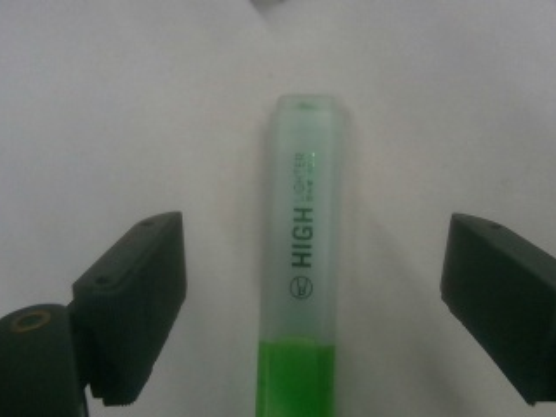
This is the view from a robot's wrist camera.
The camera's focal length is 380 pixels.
Depth-wise, the point at <454, 115> exceeds the point at <108, 341> by 0.070 m.
Of the point at <112, 304> and the point at <555, 66>, the one in front from the camera's view is the point at <112, 304>.
The photo places the point at <324, 59> at a depth of 0.142 m.
From where the picture was taken, the point at <518, 284> is about 0.071 m away.
In this image, the depth of the point at <134, 125> is roughly 0.144 m.
The 3D distance between the point at <112, 304> and the point at <324, 59> comes to 0.116 m.
